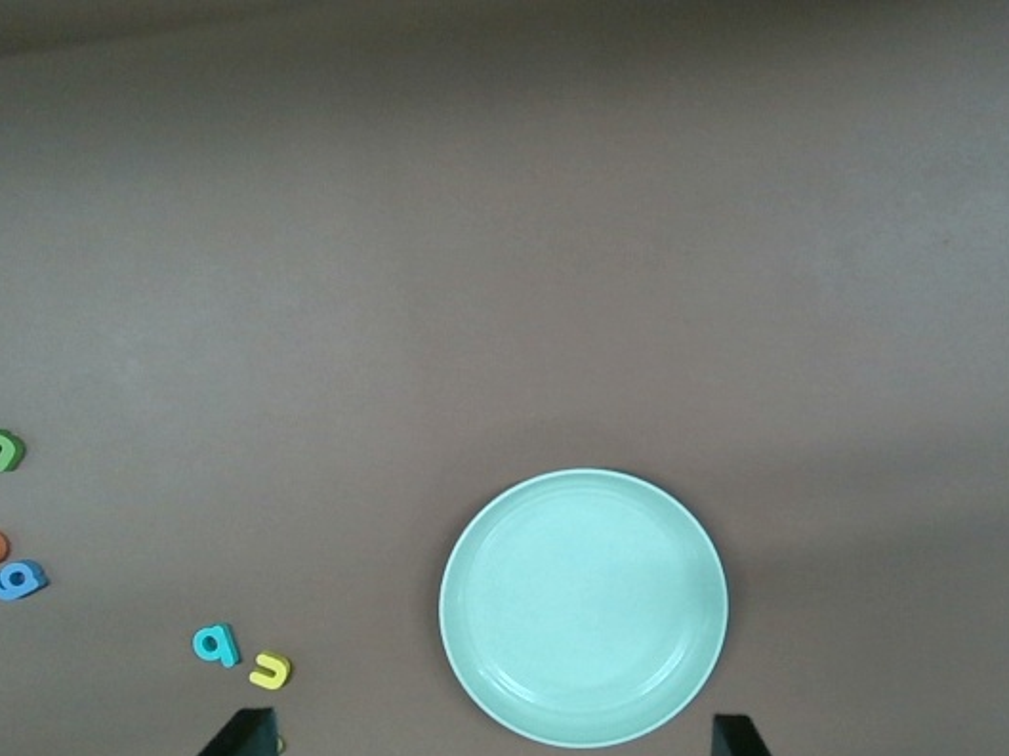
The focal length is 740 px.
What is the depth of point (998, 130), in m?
0.500
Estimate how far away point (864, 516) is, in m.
0.527
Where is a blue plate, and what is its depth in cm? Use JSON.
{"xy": [586, 590], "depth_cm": 52.9}
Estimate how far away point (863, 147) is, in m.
0.500
